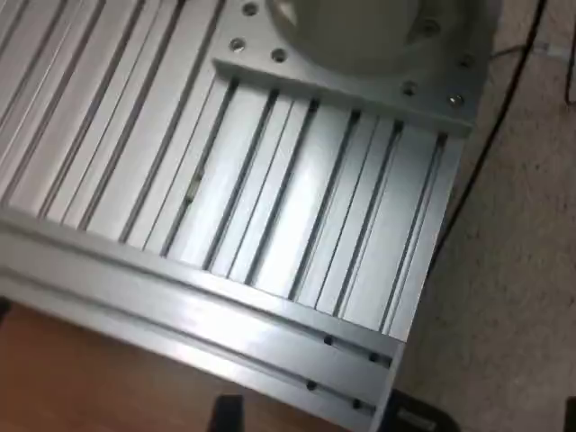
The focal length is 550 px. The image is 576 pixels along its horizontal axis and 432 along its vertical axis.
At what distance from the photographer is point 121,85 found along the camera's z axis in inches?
16.02

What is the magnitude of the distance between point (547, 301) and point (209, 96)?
922mm

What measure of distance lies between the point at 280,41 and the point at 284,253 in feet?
0.505

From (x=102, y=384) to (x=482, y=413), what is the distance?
857mm

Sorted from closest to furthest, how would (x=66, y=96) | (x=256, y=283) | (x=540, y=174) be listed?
(x=256, y=283)
(x=66, y=96)
(x=540, y=174)

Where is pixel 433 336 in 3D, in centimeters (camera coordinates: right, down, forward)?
(28.7, 23.3, 108.5)

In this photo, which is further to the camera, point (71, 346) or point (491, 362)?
point (491, 362)

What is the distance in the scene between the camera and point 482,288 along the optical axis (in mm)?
1102

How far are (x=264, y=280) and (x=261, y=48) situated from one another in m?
0.166

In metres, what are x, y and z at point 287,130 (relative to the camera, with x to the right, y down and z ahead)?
(0.000, -0.061, 0.383)

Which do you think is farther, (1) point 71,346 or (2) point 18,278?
(1) point 71,346

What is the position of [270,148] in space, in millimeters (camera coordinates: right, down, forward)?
(-12, -48, 380)

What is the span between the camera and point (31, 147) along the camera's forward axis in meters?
0.395

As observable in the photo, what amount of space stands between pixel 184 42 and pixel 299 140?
121mm

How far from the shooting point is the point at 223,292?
0.346 metres

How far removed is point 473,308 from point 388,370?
828 millimetres

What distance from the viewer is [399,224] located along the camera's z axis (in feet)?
1.161

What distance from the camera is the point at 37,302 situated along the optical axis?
1.161 feet

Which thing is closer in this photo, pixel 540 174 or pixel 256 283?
pixel 256 283

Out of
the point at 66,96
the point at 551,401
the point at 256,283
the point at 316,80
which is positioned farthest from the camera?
the point at 551,401

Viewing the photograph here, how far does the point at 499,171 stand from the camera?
3.815ft

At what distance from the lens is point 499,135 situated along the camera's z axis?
3.893ft

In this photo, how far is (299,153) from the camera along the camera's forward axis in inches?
14.93
